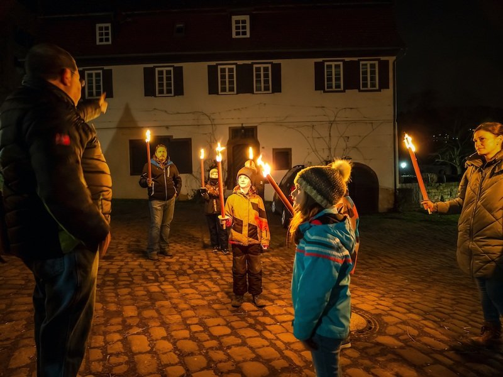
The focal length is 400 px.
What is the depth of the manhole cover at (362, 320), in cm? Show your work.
Edge pixels: (350, 323), (378, 323)
Actual size ≈ 31.3 cm
Size in pixels = 378 - 350 = 28 px
Distance = focal length × actual size / size in pixels = 400 × 31.3 / 28 = 447.1 cm
